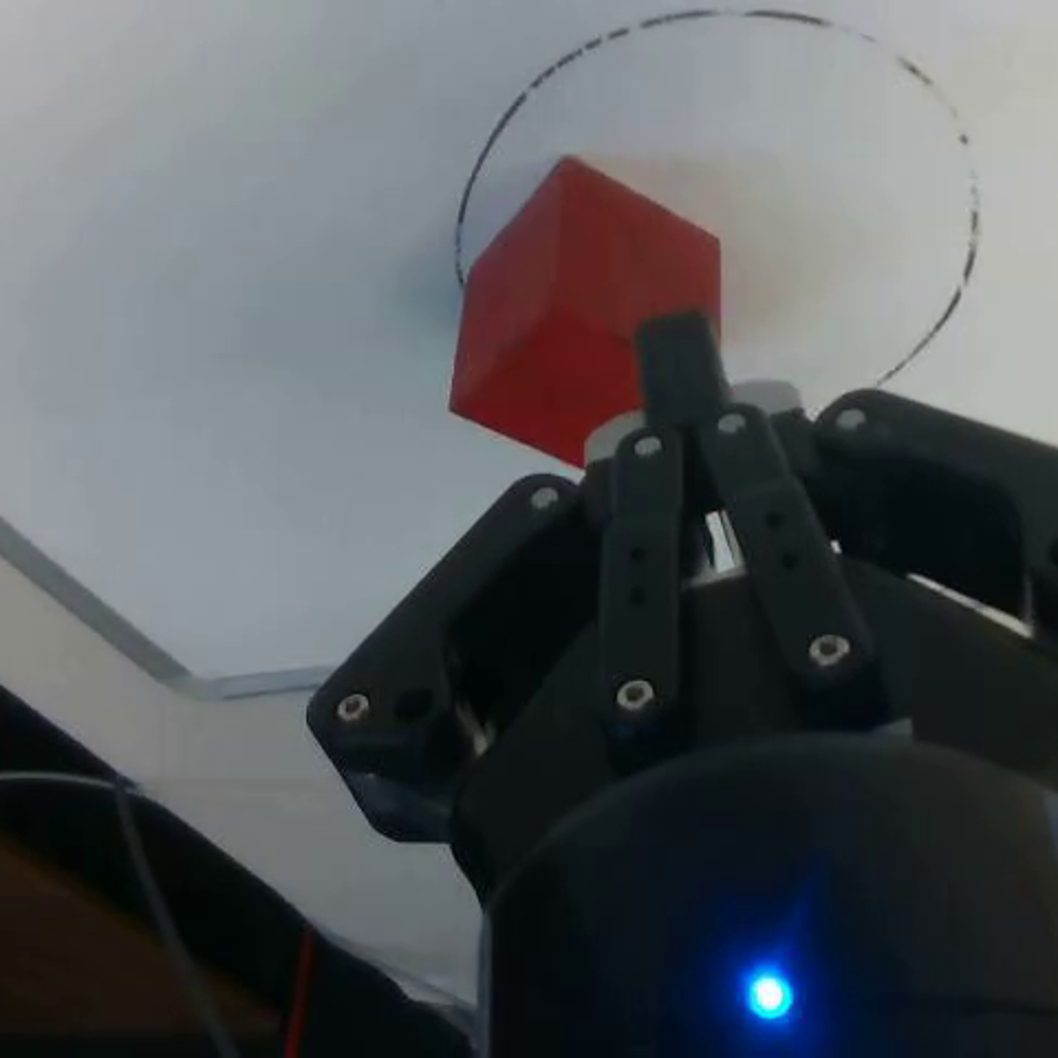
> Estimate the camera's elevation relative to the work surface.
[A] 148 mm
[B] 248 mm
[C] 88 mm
B
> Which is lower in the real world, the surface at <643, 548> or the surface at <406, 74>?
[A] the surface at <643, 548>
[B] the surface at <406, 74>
B
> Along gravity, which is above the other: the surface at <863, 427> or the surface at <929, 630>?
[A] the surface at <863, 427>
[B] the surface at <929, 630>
B
